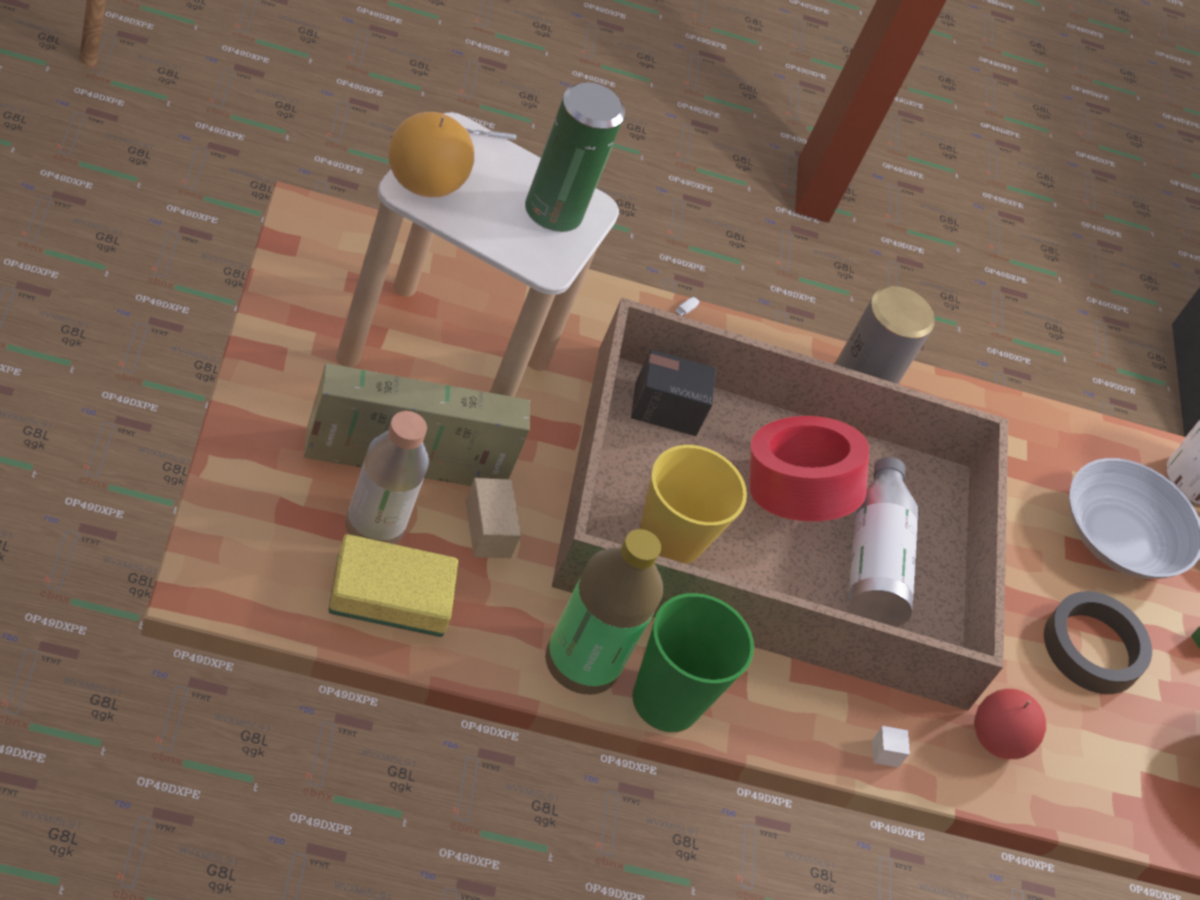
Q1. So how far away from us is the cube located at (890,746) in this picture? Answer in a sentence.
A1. Seen from the camera, the cube located at (890,746) lies at a depth of 182 cm.

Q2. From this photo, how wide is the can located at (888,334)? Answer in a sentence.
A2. A grasp on the can located at (888,334) requires a jaw opening of about 6 cm.

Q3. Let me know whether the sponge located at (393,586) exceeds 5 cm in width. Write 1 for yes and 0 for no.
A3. 1

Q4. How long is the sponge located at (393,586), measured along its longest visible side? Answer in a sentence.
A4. The actual length of the sponge located at (393,586) is close to 10 cm.

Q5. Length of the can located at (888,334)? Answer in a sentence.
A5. The actual length of the can located at (888,334) is close to 9 cm.

